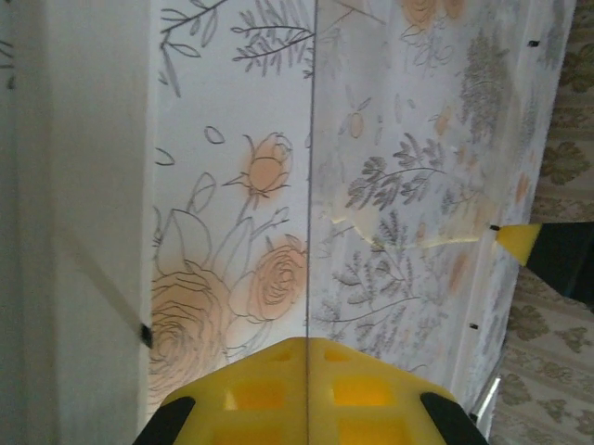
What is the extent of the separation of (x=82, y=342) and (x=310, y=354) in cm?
4.7

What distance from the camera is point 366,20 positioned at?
129 millimetres

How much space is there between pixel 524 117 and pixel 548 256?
18.0 centimetres

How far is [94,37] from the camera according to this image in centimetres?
6.6

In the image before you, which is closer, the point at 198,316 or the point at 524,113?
the point at 198,316

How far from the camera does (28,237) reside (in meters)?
0.063

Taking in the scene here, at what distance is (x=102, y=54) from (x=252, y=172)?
1.81 inches

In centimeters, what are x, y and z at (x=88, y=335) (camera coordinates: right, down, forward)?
(-4.4, 2.3, 7.4)

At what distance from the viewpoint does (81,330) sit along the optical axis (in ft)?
0.238

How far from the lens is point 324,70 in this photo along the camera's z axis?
11.7 cm

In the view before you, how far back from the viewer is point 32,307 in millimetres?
66

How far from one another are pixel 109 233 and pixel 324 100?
3.11 inches

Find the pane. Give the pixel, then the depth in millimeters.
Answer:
(308, 139), 118 millimeters

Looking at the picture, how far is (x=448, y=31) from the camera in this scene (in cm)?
18.6

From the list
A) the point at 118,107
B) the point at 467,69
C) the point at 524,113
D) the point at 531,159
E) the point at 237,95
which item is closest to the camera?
the point at 118,107

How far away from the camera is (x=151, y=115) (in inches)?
3.04

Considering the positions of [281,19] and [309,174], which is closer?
[281,19]

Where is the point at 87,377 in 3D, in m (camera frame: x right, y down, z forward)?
(-0.045, 0.033, 0.075)
